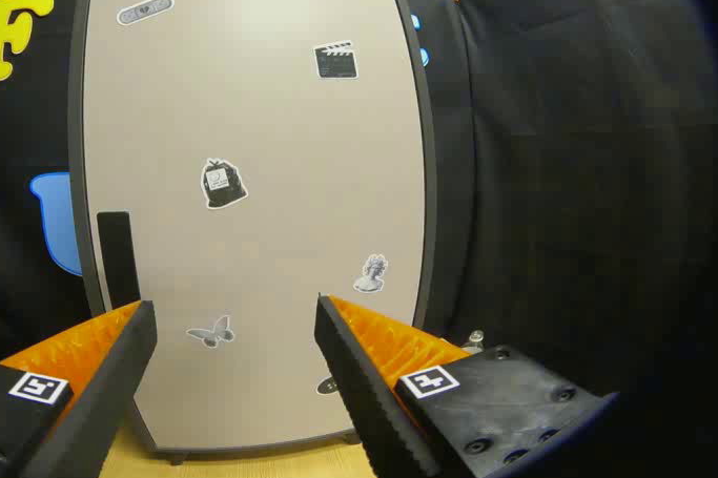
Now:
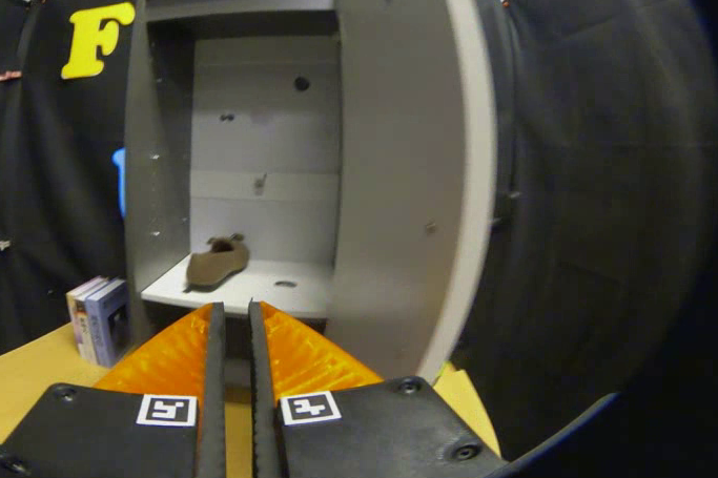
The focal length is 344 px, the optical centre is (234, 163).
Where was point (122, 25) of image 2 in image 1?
[38, 16]
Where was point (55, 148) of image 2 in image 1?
out of view
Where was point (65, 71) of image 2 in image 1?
out of view
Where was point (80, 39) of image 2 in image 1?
out of view
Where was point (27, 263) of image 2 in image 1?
out of view
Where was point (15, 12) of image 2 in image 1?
out of view
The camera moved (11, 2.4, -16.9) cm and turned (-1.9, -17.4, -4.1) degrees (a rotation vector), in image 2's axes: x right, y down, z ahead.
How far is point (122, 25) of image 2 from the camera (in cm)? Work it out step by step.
Match in image 1: (38, 16)
Lens distortion: too large to triangulate
Depth ≈ 98.0 cm
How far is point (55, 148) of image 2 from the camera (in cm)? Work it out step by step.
Match in image 1: out of view, so can't triangulate
Depth ≈ 101.0 cm
